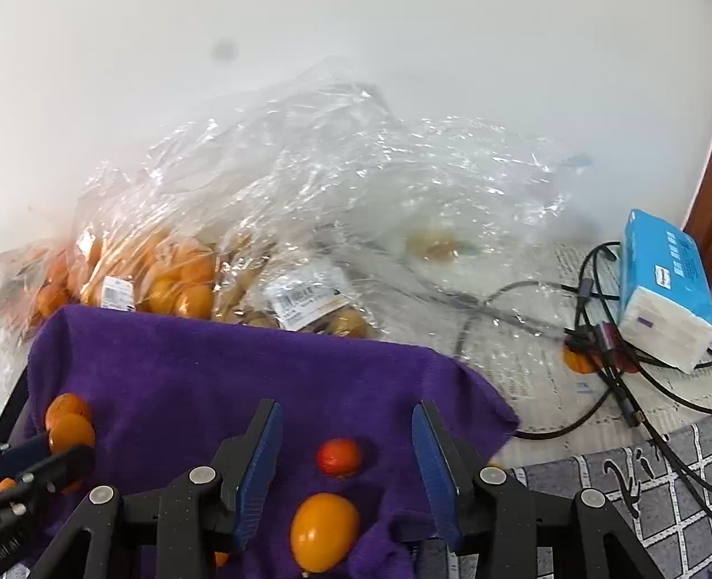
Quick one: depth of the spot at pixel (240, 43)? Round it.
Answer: Roughly 22 centimeters.
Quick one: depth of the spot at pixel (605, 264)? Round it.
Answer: Roughly 29 centimeters.
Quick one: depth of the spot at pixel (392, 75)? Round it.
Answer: Roughly 24 centimeters.
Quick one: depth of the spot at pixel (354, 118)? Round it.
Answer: Roughly 24 centimeters.
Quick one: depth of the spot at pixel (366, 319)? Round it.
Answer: Roughly 22 centimeters.
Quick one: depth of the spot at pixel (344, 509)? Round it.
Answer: Roughly 14 centimeters.
